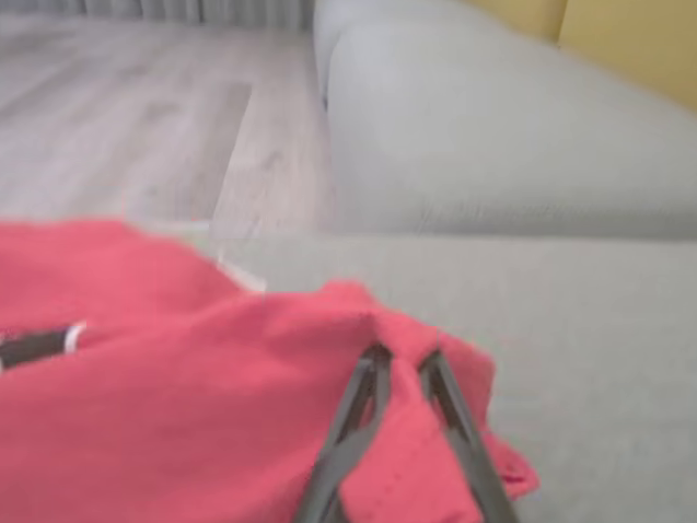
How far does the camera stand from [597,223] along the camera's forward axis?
1.700ft

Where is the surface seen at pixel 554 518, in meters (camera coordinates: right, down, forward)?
(0.070, 0.087, 0.168)

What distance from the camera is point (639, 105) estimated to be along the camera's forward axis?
827mm

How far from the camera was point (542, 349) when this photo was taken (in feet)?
0.817

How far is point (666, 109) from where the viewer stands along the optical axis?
0.828 m

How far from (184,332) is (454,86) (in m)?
0.752

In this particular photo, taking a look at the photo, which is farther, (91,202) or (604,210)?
(91,202)

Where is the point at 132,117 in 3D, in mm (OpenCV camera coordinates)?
(-655, -436, 1755)

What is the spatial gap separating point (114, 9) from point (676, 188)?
11.468ft

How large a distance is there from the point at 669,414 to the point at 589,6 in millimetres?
1383

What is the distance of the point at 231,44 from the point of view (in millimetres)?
2866

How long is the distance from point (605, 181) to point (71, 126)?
156.9 cm

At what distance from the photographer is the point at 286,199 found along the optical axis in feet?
4.233

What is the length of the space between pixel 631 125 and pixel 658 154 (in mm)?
100

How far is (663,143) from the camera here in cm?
64.1

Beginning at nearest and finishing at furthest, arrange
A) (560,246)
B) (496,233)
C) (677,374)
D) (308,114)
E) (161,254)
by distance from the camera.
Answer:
1. (161,254)
2. (677,374)
3. (560,246)
4. (496,233)
5. (308,114)

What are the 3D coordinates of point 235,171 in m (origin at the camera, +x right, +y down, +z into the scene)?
(-0.284, -0.226, 1.431)

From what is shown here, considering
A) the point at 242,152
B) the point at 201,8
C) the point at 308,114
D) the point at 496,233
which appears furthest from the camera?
the point at 201,8

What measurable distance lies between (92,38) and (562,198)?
2.840 m

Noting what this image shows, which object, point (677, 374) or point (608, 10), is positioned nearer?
point (677, 374)

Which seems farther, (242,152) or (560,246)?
(242,152)

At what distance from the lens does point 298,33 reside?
10.769 ft

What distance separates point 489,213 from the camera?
0.513m
